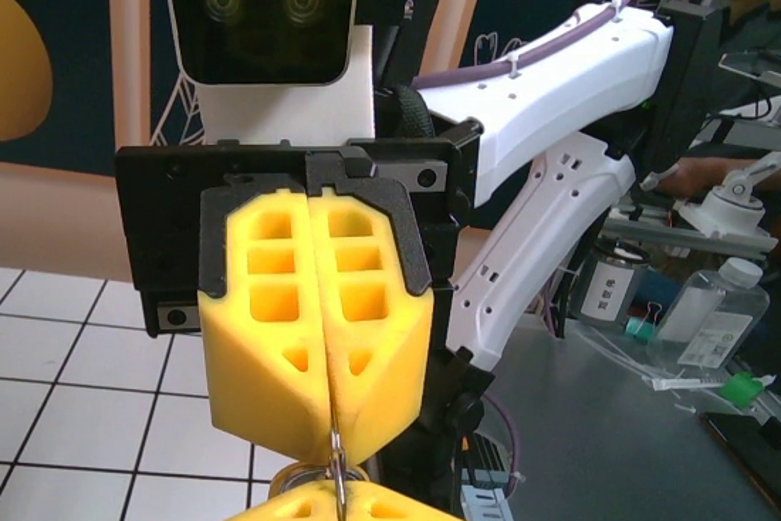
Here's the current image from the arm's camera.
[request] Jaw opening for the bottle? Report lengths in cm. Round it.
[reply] 10 cm
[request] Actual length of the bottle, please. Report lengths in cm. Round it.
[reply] 17 cm
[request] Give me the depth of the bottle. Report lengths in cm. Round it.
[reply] 70 cm
